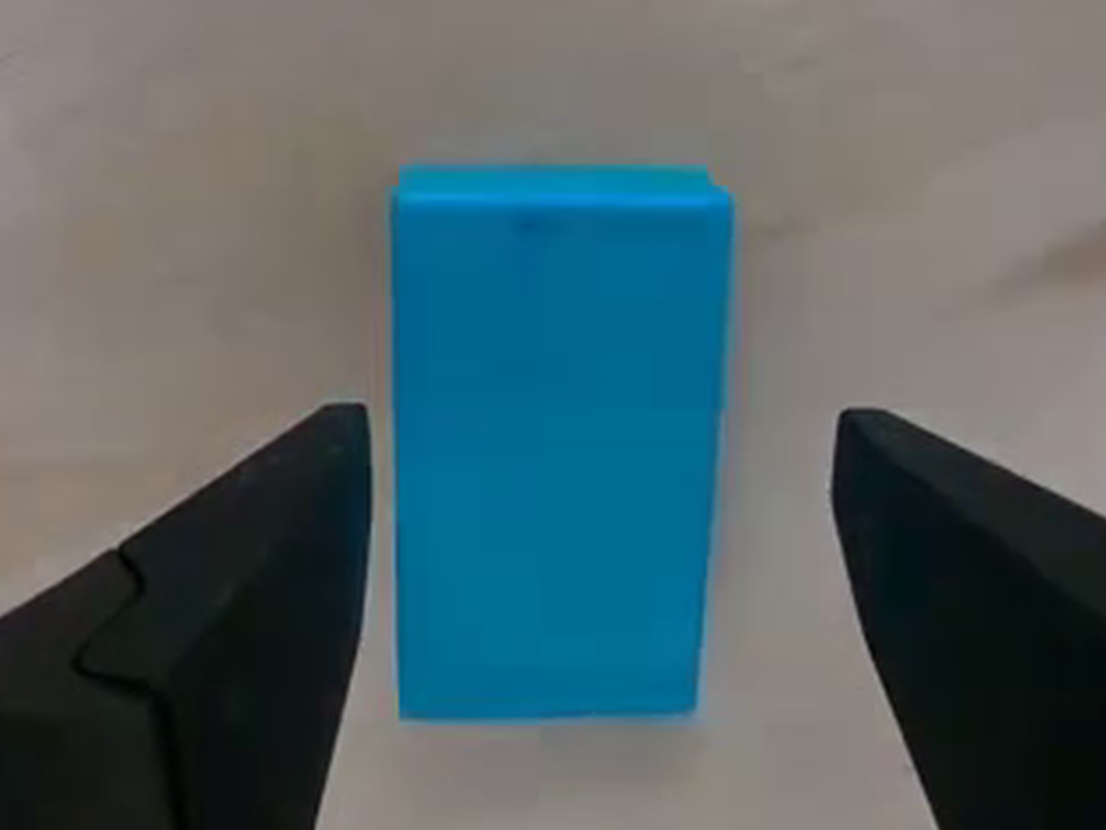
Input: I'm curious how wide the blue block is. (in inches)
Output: about 1.4 inches
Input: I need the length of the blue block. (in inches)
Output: about 2.5 inches
